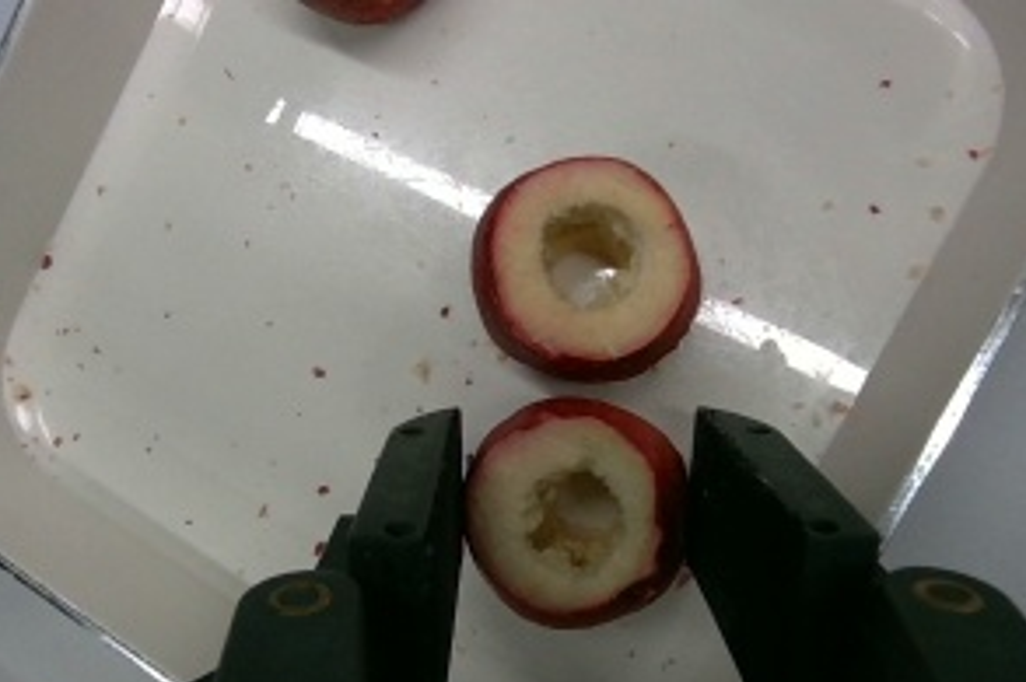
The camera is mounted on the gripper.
[request] To slide the white tray near (x=183, y=313) away from the centre of the photo, which side of it should you push on, right or left?
[reply] Right.
[request] To find the white tray near (x=183, y=313) in a copy of this photo rotated 180 degrees, should you look on the left or right?
[reply] Right.
